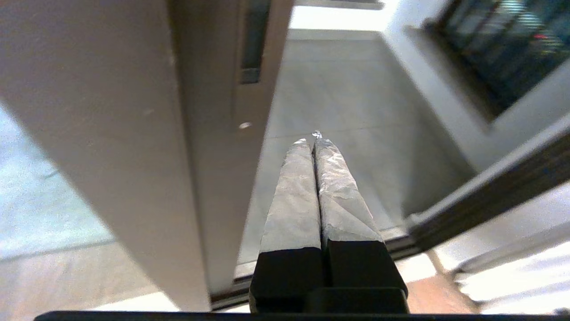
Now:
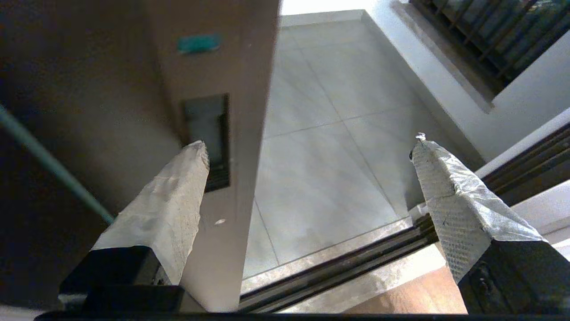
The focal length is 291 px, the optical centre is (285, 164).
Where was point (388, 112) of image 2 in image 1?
[392, 127]
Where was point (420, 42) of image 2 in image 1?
[428, 64]
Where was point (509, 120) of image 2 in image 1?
[506, 143]
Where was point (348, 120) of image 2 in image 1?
[354, 130]
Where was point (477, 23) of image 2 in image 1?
[482, 53]
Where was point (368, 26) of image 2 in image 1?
[381, 47]
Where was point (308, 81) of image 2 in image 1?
[319, 91]
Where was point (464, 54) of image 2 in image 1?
[468, 79]
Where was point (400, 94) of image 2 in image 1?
[406, 112]
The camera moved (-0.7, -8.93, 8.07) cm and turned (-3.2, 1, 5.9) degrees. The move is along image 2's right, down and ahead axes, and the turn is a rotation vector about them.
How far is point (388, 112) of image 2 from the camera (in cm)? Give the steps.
Match in image 1: (392, 127)
Lens distortion: small
Corrected for the turn = (392, 127) rotated by (3.2, -1, -5.9) degrees = (382, 100)
Disparity in y = 100 - 112 = -12 px
Pixels from centre = 100 - 164 = -64 px
Depth = (focal length * move down - pixels from centre * move ahead) / disparity = (291 * (-8.93) - (-64) * 8.07) / (-12) = (-2598.63 - (-516.48)) / (-12) = -2082.15 / (-12) = 173.5 cm
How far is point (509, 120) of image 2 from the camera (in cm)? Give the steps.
Match in image 1: (506, 143)
Lens distortion: small
Corrected for the turn = (506, 143) rotated by (3.2, -1, -5.9) degrees = (496, 105)
Disparity in y = 105 - 120 = -15 px
Pixels from centre = 105 - 164 = -59 px
Depth = (focal length * move down - pixels from centre * move ahead) / disparity = (291 * (-8.93) - (-59) * 8.07) / (-15) = (-2598.63 - (-476.13)) / (-15) = -2122.5 / (-15) = 141.5 cm
